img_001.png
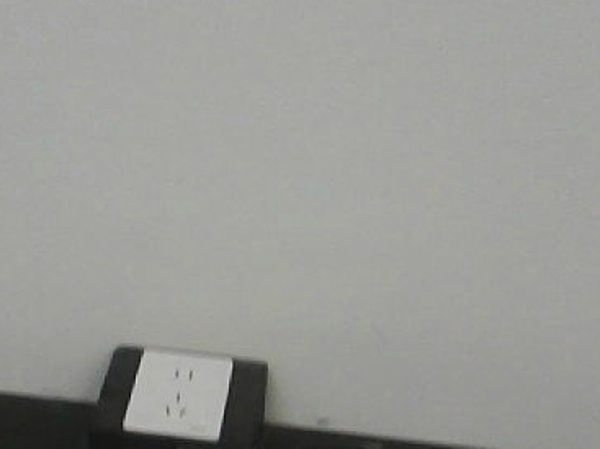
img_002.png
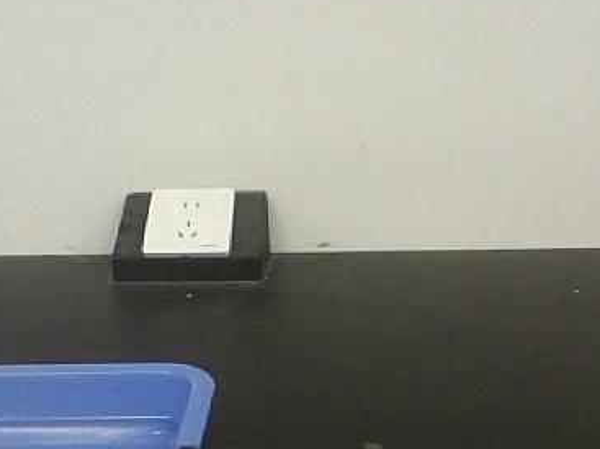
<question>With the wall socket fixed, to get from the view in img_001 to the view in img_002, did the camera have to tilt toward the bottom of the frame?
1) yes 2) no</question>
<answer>1)</answer>
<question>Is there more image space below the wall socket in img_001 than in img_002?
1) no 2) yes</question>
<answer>1)</answer>
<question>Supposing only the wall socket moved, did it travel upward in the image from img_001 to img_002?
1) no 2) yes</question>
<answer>2)</answer>
